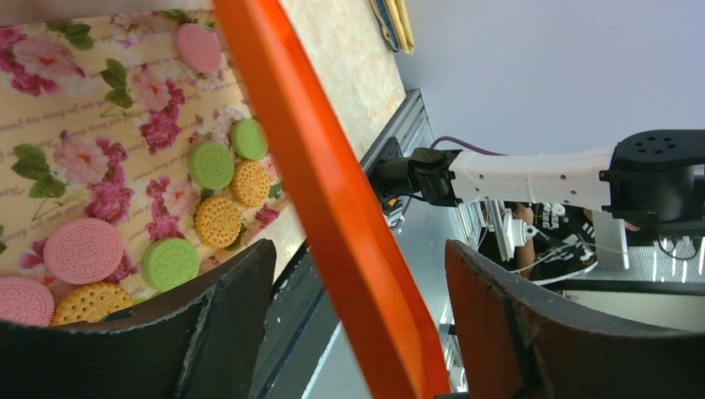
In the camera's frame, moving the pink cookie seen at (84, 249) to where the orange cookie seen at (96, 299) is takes 1 centimeter right, 3 centimeters down and 0 centimeters forward.
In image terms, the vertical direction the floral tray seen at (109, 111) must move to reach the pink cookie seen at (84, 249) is down.
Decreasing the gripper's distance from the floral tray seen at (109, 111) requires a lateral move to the left.
